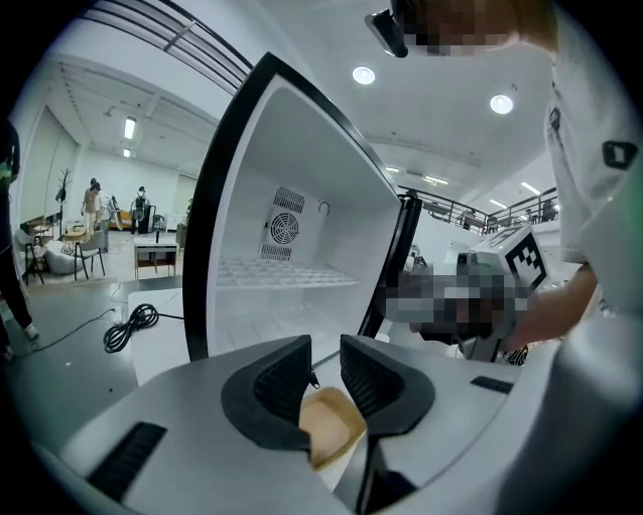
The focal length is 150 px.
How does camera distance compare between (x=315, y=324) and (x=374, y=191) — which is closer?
(x=374, y=191)

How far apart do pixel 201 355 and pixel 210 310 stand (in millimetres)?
60

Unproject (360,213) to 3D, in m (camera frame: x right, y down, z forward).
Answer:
(0.113, -0.131, 0.428)

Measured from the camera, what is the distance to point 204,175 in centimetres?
9.2

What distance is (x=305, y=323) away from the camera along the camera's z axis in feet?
1.385

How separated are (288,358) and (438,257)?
13.636 ft

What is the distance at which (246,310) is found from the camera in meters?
0.369

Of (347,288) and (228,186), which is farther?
(347,288)

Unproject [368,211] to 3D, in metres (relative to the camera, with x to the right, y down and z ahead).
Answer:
(0.132, -0.132, 0.409)

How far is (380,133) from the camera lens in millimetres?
3806

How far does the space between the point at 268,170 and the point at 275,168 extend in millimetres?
17

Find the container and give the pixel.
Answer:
[329,429]

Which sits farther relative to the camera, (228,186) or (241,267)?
(241,267)

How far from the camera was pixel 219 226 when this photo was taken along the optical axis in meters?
0.112

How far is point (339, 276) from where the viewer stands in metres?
0.393

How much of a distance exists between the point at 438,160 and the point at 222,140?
616.8 centimetres

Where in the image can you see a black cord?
(130, 325)

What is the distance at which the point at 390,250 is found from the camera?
0.376 m

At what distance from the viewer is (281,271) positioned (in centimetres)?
30.3
